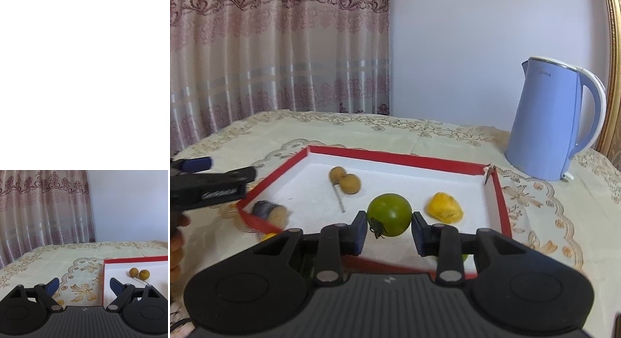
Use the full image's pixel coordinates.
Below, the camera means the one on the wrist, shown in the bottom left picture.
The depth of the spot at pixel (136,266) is 28 centimetres.
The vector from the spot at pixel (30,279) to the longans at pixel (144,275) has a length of 36 centimetres.
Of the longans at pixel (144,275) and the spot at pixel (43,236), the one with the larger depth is the spot at pixel (43,236).
